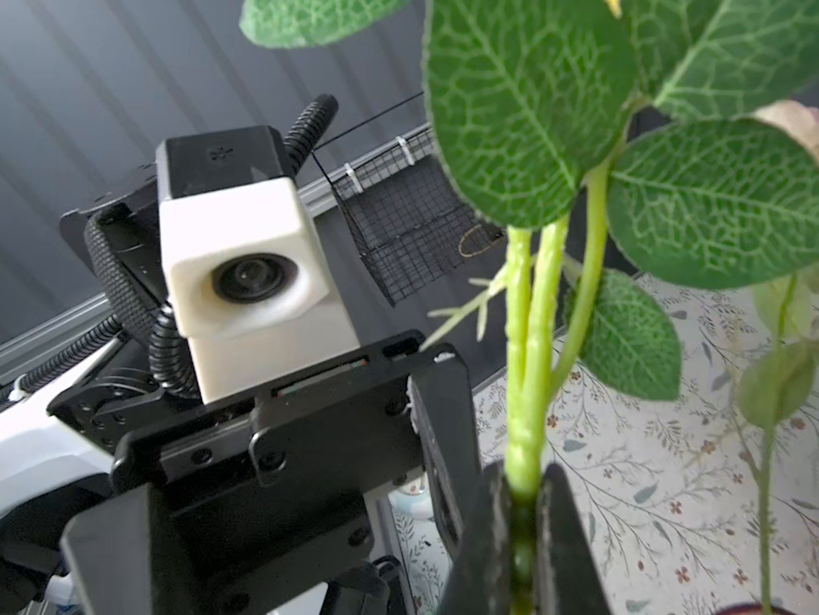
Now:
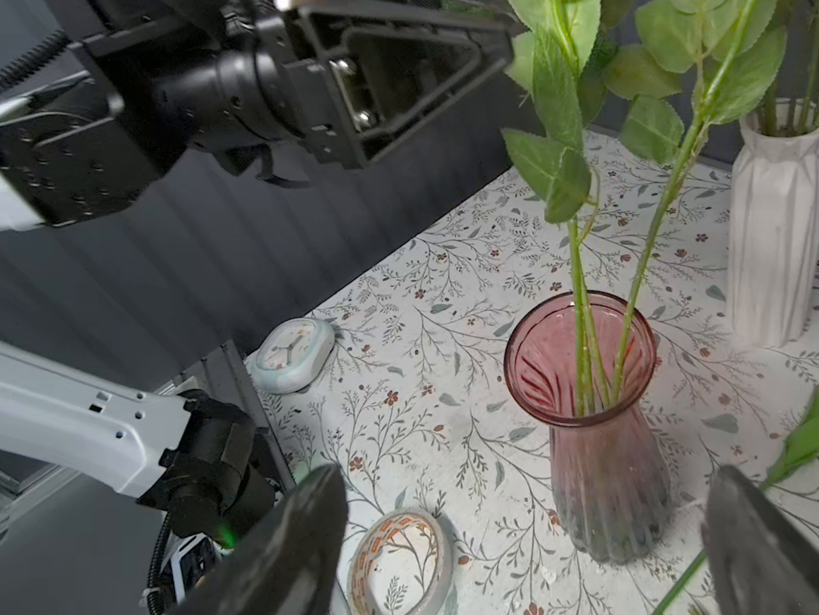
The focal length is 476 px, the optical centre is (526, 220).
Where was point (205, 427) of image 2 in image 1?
[339, 599]
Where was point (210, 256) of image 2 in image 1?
hidden
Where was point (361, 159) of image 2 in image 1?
moved
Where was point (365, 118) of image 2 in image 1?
moved
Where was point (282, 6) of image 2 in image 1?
moved
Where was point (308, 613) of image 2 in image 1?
on the gripper
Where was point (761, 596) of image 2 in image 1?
on the gripper
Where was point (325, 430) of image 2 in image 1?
hidden
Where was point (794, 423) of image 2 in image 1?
out of view
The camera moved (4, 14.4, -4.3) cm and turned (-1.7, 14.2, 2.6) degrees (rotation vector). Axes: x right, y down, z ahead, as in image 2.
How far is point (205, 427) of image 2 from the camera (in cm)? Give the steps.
Same point in image 1: (339, 599)
Lens distortion: small, but non-square pixels can throw off triangulation
Depth by eye ≈ 43.0 cm
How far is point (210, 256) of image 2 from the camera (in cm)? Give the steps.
Same point in image 1: hidden, so can't triangulate
Depth by eye ≈ 68.6 cm
